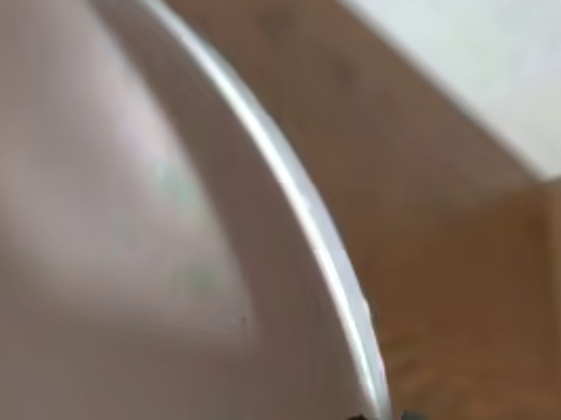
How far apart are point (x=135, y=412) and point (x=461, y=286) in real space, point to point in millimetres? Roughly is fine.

591 mm

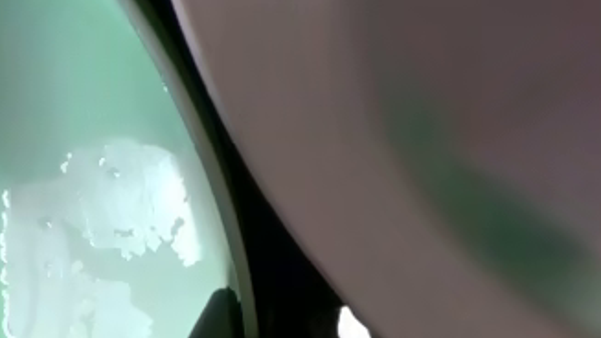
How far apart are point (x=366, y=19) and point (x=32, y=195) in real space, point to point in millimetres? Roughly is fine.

70 mm

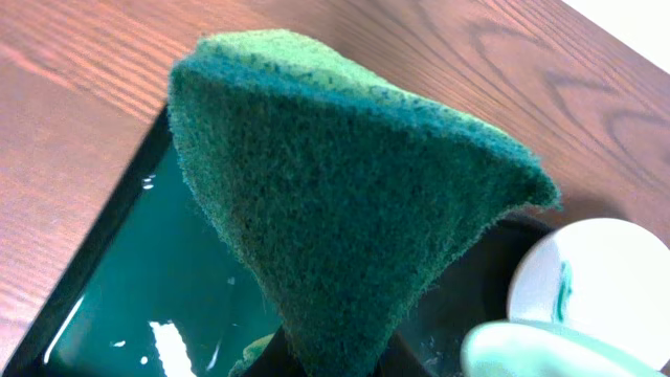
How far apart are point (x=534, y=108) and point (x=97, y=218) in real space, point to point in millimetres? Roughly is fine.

452 mm

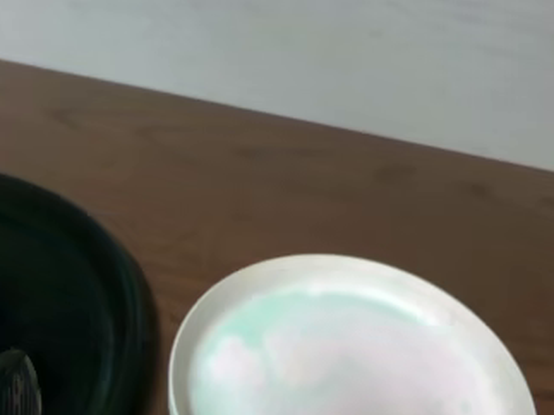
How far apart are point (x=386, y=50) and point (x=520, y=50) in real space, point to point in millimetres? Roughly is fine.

134 mm

